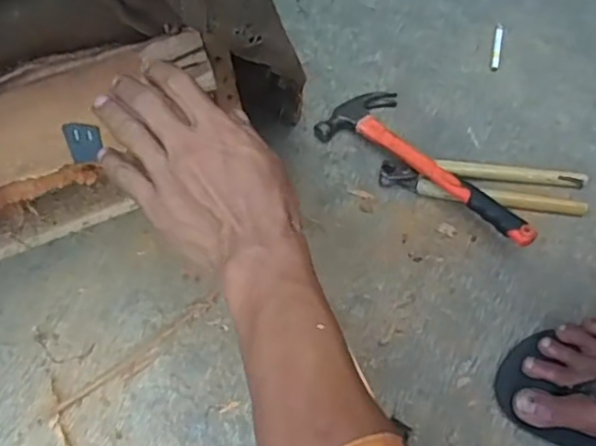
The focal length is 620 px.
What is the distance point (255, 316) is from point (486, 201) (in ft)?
1.227

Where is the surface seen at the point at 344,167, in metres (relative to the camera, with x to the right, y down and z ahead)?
(0.053, -0.063, 0.711)

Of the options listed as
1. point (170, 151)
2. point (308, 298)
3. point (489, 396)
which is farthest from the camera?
point (489, 396)

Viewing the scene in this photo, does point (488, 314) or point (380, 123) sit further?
point (380, 123)

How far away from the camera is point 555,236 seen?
25.87 inches

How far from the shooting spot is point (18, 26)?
42.3 cm

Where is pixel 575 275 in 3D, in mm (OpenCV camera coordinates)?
(288, 55, 643)

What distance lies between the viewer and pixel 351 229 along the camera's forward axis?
0.673m

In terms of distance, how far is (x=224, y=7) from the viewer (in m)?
0.433

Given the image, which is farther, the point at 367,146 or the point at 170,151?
the point at 367,146

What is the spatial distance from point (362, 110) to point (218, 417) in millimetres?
371

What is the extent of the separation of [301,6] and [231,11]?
40.3 cm

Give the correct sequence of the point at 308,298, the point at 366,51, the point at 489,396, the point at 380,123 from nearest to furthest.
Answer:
the point at 308,298 < the point at 489,396 < the point at 380,123 < the point at 366,51

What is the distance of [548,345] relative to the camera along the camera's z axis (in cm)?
58.8

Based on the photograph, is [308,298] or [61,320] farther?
[61,320]

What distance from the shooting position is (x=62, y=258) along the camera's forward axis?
670mm

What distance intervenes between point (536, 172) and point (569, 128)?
3.52 inches

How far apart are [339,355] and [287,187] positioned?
12.4cm

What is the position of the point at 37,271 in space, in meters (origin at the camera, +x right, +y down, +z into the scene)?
(-0.279, 0.052, 0.662)

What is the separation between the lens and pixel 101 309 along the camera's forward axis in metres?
0.643

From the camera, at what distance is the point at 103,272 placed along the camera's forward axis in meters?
0.661

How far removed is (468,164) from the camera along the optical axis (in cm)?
68.6

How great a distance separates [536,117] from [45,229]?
22.44 inches
